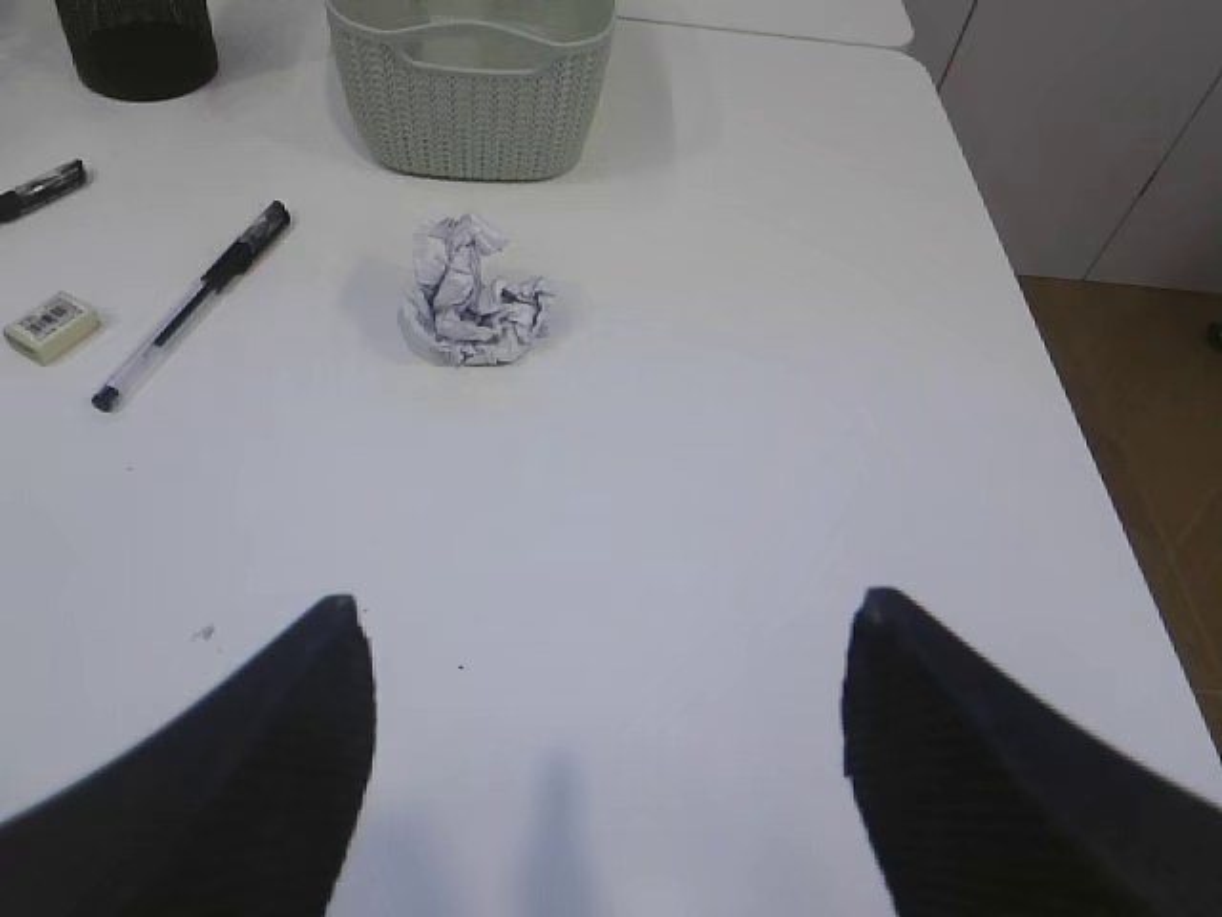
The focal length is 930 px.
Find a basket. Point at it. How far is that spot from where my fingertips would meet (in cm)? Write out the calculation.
Where the fingertips would meet: at (605, 618), depth ≈ 12.1 cm
Basket: at (478, 90), depth ≈ 48.1 cm
Forward = object depth − fingertip depth = 48.1 − 12.1 = 36.0 cm
Right of the fingertips ≈ -6.9 cm
Down from the fingertips ≈ -19.5 cm
Total distance = √(forward² + right² + down²) = √(36.0² + (-6.9)² + (-19.5)²) = 41.5 cm
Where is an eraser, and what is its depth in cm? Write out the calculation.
Location: (62, 323)
Edge pixels: (38, 305), (68, 350)
Span in pixels = √((68 − 38)² + (350 − 305)²) = 54 px
True span ≈ 2.5 cm
Depth = focal length × true span ÷ span in pixels = 930 × 2.5 ÷ 54 = 43.1 cm
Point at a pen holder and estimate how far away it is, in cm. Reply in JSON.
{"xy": [138, 48], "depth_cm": 53.2}
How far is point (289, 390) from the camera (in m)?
0.43
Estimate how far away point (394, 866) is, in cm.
30.6
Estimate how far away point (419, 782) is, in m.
0.32
